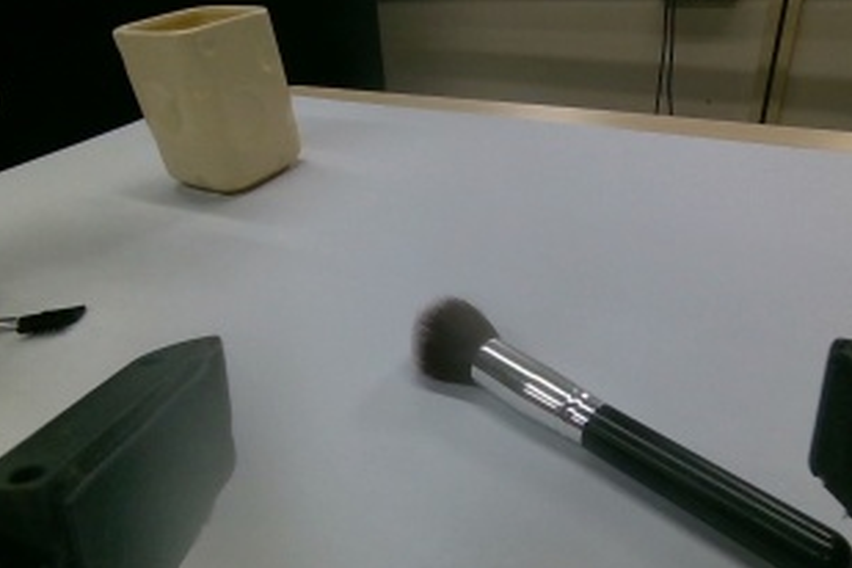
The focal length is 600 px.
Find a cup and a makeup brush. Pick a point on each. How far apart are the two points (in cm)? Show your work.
Cup: at (210, 97), depth ≈ 38.2 cm
Makeup brush: at (654, 464), depth ≈ 18.3 cm
Difference across the image ≈ 28.8 cm
Depth difference = 38.2 - 18.3 = 19.9 cm
Total distance = √(difference across the image² + depth difference²) = √(28.8² + 19.9²) = 35.0 cm
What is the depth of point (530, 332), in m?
0.264
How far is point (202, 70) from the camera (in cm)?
37.2
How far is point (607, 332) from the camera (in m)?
0.258
